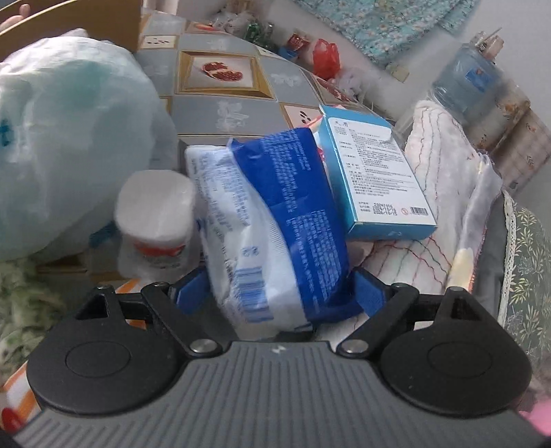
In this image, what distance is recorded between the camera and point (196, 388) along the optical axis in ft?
0.140

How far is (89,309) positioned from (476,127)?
1652 millimetres

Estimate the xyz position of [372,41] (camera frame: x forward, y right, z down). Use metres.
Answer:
(1.247, 0.569, -1.077)

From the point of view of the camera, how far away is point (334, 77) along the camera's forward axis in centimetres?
146.5

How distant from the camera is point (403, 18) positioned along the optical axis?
1033 mm

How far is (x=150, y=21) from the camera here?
402 mm

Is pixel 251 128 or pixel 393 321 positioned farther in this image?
pixel 251 128

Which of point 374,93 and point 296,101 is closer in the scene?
point 296,101

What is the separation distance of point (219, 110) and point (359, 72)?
4.898 ft

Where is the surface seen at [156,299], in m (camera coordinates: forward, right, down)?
(0.079, -0.043, 0.029)

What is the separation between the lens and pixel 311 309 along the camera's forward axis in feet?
0.410

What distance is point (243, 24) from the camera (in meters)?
1.410

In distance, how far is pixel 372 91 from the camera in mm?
1491

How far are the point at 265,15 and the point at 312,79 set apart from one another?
1642 millimetres

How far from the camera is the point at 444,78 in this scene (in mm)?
1042

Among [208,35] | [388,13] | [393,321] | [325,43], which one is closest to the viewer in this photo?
[393,321]

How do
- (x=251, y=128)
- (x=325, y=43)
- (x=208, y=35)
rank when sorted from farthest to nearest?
(x=325, y=43), (x=208, y=35), (x=251, y=128)

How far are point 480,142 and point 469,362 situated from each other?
1.619 m

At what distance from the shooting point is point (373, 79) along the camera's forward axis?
1.432 metres

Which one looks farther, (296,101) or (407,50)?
(407,50)

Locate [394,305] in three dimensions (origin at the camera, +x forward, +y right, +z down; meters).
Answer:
(0.077, 0.039, 0.030)

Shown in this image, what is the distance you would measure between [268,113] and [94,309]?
0.313 m
